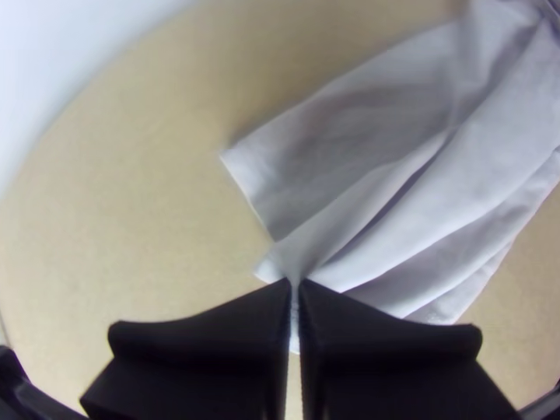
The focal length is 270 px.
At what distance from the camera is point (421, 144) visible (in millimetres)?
149

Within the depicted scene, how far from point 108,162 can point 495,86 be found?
12.42 inches

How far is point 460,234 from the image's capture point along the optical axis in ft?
0.420

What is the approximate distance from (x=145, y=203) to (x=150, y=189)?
10mm

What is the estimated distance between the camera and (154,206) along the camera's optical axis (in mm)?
168

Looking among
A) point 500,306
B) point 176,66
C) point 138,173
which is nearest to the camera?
point 500,306

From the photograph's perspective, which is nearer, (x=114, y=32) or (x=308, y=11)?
(x=308, y=11)

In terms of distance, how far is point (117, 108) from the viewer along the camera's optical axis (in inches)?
7.79

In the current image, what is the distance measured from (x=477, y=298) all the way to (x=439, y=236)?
0.057 meters

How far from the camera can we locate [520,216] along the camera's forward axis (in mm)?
126

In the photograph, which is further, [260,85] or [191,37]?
[191,37]

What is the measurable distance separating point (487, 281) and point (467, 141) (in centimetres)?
9.0

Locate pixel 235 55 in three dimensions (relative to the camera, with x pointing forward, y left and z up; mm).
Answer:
(195, 38, 128)

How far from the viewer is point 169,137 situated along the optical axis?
0.593ft

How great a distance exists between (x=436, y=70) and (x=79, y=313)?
342 mm

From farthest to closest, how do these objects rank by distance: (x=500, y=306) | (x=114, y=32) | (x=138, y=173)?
(x=114, y=32), (x=138, y=173), (x=500, y=306)

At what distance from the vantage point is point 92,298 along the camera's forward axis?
6.21 inches

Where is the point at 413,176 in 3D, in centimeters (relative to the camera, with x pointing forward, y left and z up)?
(13.8, -7.5, 1.9)

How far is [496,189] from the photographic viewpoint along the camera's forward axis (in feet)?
0.415

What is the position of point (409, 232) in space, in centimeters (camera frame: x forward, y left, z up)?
(12.5, -6.6, -1.2)

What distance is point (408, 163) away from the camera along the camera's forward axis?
14.0 centimetres

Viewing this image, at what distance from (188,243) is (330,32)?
203 millimetres
